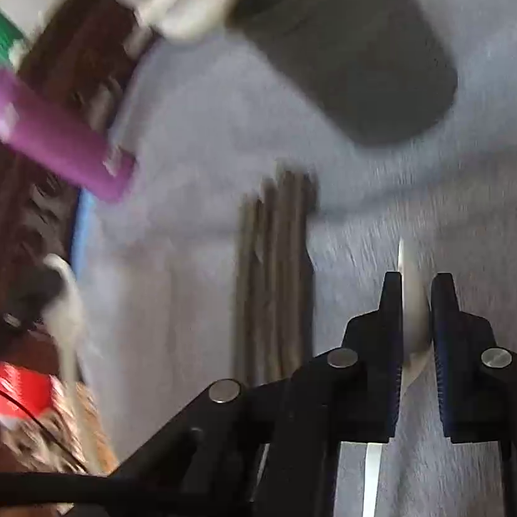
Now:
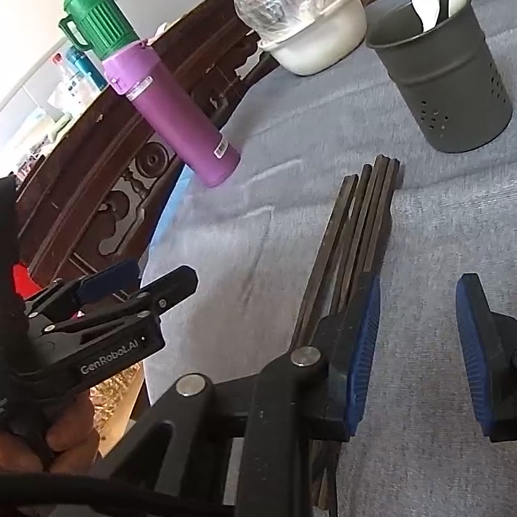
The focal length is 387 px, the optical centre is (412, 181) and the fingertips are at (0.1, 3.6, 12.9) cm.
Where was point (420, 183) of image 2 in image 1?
[341, 203]
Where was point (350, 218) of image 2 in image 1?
[259, 264]
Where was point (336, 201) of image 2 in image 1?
[239, 238]
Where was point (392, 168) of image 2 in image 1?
[300, 186]
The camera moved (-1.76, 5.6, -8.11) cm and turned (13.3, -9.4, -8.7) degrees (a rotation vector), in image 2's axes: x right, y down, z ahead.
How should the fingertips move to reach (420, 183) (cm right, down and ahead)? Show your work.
Same point in image 1: (341, 203)
Lens distortion: small
Without the rotation = (341, 203) rotated by (-13.3, 9.4, 8.7) degrees = (394, 288)
Disparity in y = 288 - 183 = 105 px
Pixels from centre = 288 - 181 = 107 px
Depth = (focal length × move down - pixels from centre × move ahead) / disparity = (387 × 5.6 - 107 × (-8.11)) / 105 = (2167.2 - (-867.77)) / 105 = 3034.97 / 105 = 28.9 cm
Right of the camera = (x - centre x) × depth / focal length = (420 - 412) × 28.9 / 387 = 0.6 cm
Down from the camera = (y - centre y) × depth / focal length = (183 - 181) × 28.9 / 387 = 0.1 cm
From the fingertips = (right, down, depth) - fingertips = (0.6, 0.1, 28.9) - (0.1, 3.6, 12.9) = (0.5, -3.5, 16.0) cm
Is that point where the fingertips would close? no
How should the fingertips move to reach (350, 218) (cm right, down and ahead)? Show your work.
Same point in image 1: (259, 264)
Lens distortion: large, but it mostly cancels out here
Without the rotation = (259, 264) rotated by (-13.3, 9.4, 8.7) degrees = (303, 336)
Disparity in y = 336 - 218 = 118 px
Pixels from centre = 336 - 181 = 155 px
Depth = (focal length × move down - pixels from centre × move ahead) / disparity = (387 × 5.6 - 155 × (-8.11)) / 118 = (2167.2 - (-1257.05)) / 118 = 3424.25 / 118 = 29.0 cm
Right of the camera = (x - centre x) × depth / focal length = (350 - 412) × 29.0 / 387 = -4.6 cm
Down from the camera = (y - centre y) × depth / focal length = (218 - 181) × 29.0 / 387 = 2.8 cm
From the fingertips = (right, down, depth) - fingertips = (-4.6, 2.8, 29.0) - (0.1, 3.6, 12.9) = (-4.7, -0.8, 16.1) cm
Is that point where the fingertips would close? no
